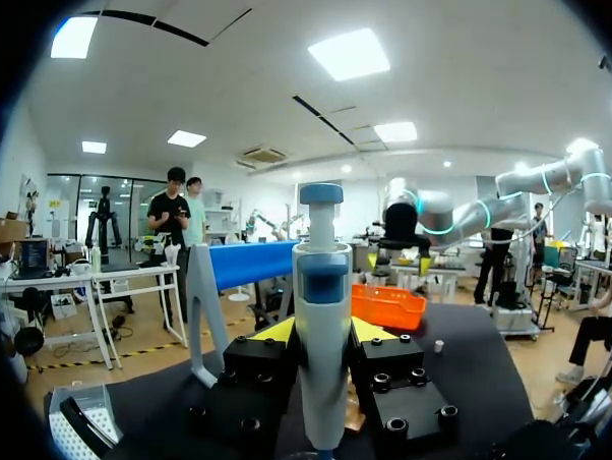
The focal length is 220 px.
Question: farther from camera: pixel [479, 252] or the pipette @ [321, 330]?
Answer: Pixel [479, 252].

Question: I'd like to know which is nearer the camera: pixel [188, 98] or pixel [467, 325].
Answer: Pixel [467, 325].

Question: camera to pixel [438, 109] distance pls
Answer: 2.08 m.

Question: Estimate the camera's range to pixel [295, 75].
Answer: 1.82 m.

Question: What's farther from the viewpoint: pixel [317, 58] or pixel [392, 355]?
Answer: Pixel [317, 58].

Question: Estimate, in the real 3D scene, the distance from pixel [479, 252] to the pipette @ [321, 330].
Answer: 5.20 m.

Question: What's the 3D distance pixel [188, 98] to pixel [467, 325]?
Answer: 3.12 m.

